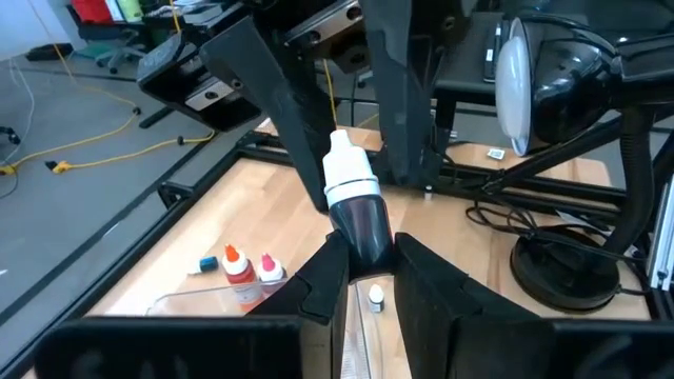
The span of the dark bottle from edge to edge is 0.7 inches.
In camera coordinates, the dark bottle has a depth of 4.1 inches.
distance from the dark bottle near (359, 215) to the white cap near (352, 182) is roughly 0.4 inches
